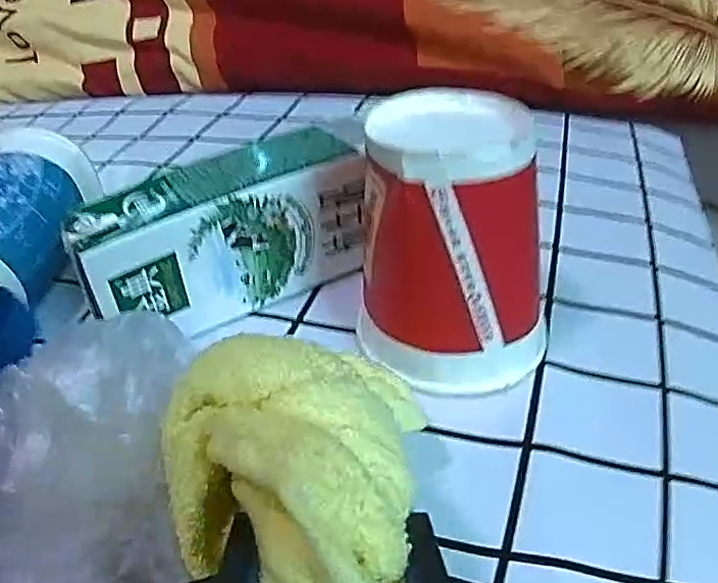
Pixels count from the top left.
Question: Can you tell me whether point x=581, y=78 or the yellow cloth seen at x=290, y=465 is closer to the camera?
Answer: The yellow cloth seen at x=290, y=465 is closer to the camera.

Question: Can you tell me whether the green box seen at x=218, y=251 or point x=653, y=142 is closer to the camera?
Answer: The green box seen at x=218, y=251 is closer to the camera.

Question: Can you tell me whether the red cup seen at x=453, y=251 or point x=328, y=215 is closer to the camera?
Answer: The red cup seen at x=453, y=251 is closer to the camera.

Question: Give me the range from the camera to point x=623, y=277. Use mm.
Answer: 252 millimetres or so.

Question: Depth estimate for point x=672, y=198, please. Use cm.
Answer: That's 31.3 centimetres.

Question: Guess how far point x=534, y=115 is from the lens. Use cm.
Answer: 40.0 centimetres from the camera.

